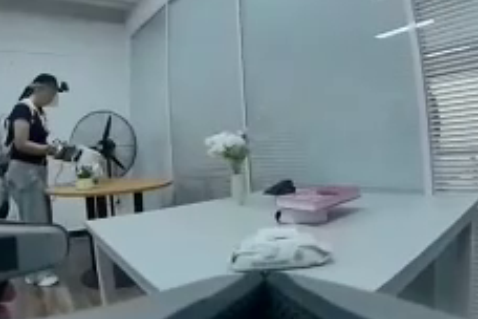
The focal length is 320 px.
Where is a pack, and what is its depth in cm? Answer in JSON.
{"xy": [277, 250], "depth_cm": 57.5}
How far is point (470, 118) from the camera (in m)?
1.03
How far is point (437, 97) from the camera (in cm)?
112.1
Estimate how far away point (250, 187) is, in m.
1.94
